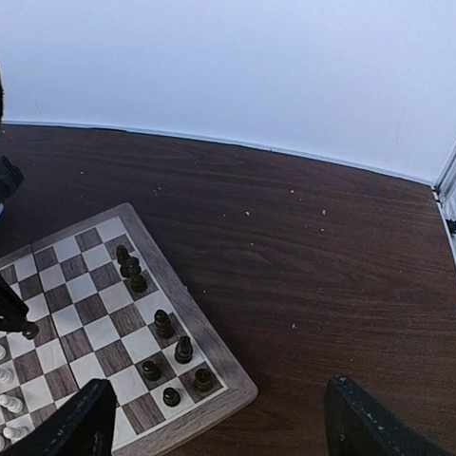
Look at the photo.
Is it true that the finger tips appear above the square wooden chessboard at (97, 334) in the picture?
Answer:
No
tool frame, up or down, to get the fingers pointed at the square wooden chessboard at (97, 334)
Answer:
Down
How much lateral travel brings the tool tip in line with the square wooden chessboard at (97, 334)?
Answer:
Left 0.119 meters
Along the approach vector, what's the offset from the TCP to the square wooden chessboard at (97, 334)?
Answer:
0.163 meters
